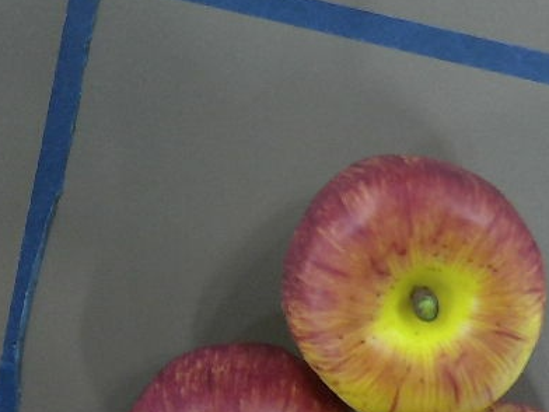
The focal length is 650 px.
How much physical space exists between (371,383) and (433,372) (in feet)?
0.050

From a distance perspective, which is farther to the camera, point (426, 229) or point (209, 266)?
point (209, 266)

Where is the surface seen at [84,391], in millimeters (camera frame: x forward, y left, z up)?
(229, 64, -63)

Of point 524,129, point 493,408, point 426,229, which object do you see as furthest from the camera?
point 524,129

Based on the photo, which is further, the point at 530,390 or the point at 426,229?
the point at 530,390

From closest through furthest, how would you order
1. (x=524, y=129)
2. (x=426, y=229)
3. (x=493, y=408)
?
1. (x=426, y=229)
2. (x=493, y=408)
3. (x=524, y=129)

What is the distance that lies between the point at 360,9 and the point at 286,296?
0.327 ft

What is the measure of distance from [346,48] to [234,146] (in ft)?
0.160

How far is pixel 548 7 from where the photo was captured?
0.204m

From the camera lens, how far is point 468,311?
0.513 ft

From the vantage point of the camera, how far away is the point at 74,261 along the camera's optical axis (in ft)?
0.739

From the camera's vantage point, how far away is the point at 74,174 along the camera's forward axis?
0.223 metres

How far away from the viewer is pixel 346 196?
16.0cm

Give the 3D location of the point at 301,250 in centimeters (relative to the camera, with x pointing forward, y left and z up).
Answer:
(16.4, -0.7, -1.1)

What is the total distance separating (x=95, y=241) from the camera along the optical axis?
22.4 cm

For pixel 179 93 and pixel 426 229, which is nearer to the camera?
pixel 426 229

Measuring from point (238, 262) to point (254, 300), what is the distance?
0.014 m

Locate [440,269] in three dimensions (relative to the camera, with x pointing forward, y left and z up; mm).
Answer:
(155, -40, -16)

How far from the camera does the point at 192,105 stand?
0.217 metres

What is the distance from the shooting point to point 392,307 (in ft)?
0.520

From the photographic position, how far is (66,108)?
0.221 meters

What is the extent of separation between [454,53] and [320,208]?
8.1cm

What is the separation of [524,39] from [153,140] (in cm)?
12.6
